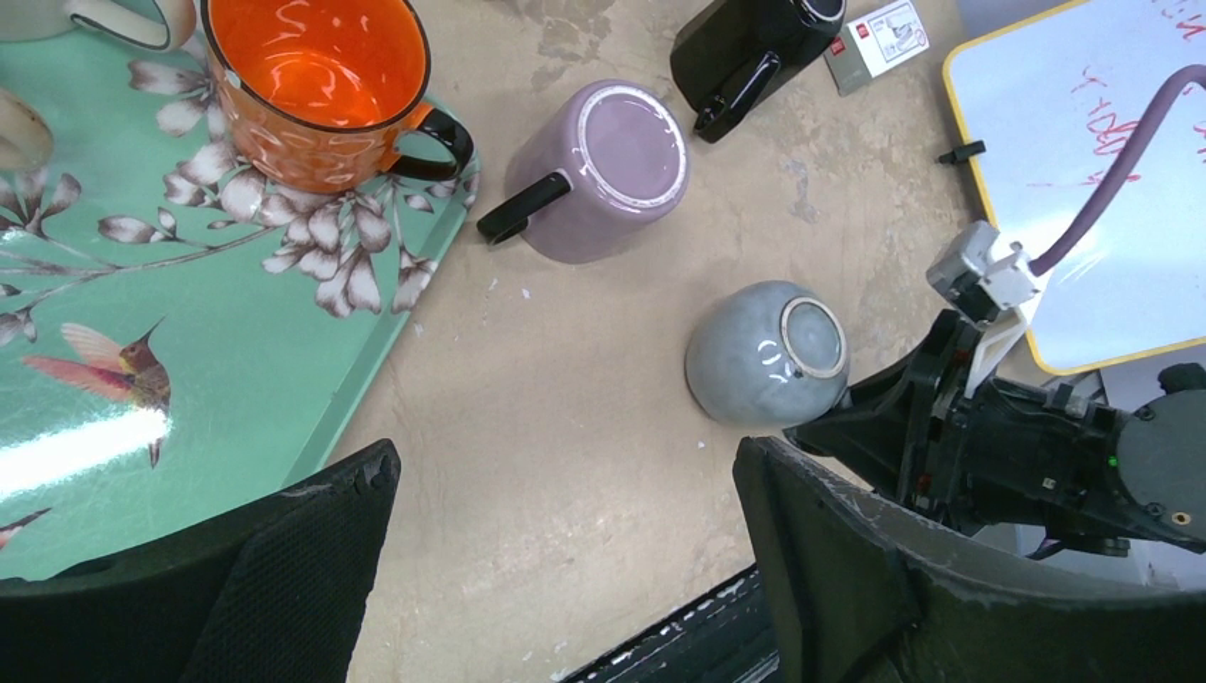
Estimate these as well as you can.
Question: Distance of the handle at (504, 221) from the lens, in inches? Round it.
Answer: 13 inches

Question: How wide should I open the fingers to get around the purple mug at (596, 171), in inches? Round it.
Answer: 3 inches

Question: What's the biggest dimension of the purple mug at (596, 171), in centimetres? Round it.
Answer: 11 centimetres

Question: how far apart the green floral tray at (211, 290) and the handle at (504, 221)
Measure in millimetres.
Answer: 149 millimetres

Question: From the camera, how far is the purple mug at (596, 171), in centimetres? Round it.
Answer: 32 centimetres

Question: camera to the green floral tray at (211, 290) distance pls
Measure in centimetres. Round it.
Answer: 30 centimetres

